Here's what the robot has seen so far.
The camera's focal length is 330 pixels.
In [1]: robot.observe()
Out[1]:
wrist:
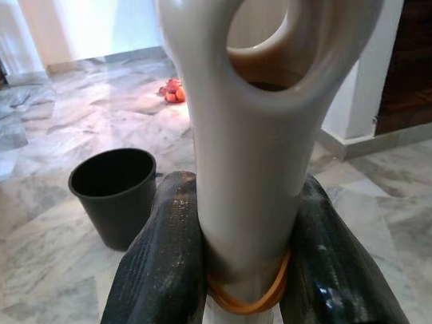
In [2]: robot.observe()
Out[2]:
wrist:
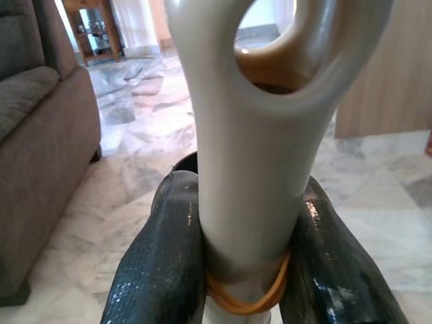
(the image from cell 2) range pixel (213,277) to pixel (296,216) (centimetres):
2
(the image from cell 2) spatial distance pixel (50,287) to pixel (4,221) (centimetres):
29
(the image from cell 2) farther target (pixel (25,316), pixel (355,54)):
pixel (25,316)
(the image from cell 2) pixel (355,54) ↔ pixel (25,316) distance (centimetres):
118
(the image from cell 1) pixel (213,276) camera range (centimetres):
7
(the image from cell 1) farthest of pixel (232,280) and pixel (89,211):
pixel (89,211)
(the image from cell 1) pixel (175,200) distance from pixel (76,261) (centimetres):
118
